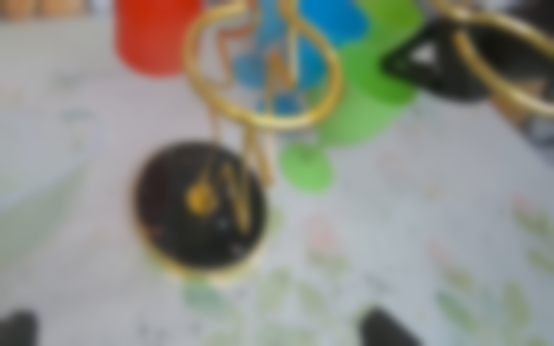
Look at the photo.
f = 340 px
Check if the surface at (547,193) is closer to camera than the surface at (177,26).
no
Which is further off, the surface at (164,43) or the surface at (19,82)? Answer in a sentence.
Of the two, the surface at (164,43) and the surface at (19,82), the farther is the surface at (19,82).
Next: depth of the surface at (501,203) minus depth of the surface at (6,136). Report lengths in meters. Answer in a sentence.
Compared with the surface at (6,136), the surface at (501,203) is farther from the lens by 0.234 m.
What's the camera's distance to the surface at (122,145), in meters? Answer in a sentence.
Measured from the camera, the surface at (122,145) is 0.403 m away.
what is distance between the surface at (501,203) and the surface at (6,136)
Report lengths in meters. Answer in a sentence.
The actual distance between the surface at (501,203) and the surface at (6,136) is close to 0.676 m.
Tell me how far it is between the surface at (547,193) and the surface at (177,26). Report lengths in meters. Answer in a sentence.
As the crow flies, the surface at (547,193) to the surface at (177,26) is 0.613 m.
